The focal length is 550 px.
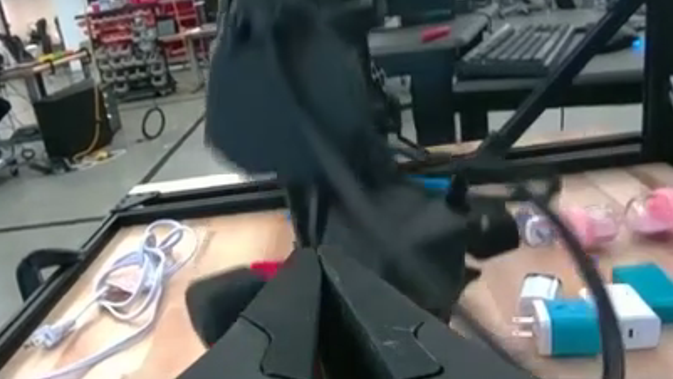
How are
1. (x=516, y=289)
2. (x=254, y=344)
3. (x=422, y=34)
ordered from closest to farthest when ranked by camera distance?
1. (x=254, y=344)
2. (x=516, y=289)
3. (x=422, y=34)

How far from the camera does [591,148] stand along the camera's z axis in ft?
2.461

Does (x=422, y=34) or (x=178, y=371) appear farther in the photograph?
(x=422, y=34)

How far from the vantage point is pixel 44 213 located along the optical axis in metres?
3.171

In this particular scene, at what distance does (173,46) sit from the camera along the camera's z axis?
5065mm

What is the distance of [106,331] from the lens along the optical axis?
1.662ft

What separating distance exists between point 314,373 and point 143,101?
5.634 m

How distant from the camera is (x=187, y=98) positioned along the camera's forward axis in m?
5.303

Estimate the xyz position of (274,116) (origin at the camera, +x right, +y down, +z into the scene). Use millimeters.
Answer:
(-24, -28, 207)

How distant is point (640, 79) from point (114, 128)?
4.410 m

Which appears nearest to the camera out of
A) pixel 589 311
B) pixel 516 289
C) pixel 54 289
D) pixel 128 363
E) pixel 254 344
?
pixel 254 344

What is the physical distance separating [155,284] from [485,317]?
32.4cm

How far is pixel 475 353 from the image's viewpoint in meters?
0.067

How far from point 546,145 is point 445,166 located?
14.3 centimetres

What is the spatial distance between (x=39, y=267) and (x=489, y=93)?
76.2cm

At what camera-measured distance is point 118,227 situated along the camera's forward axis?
0.732 metres

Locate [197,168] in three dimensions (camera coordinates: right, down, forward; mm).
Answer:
(-947, -142, 3597)

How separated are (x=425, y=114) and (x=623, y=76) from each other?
320 mm

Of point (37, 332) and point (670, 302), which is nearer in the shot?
point (670, 302)

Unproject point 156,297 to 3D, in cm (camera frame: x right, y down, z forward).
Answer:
(-18.4, 11.1, 54.2)

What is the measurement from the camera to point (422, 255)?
236mm

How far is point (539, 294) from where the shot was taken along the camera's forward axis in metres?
0.443

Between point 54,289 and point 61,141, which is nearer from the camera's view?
point 54,289
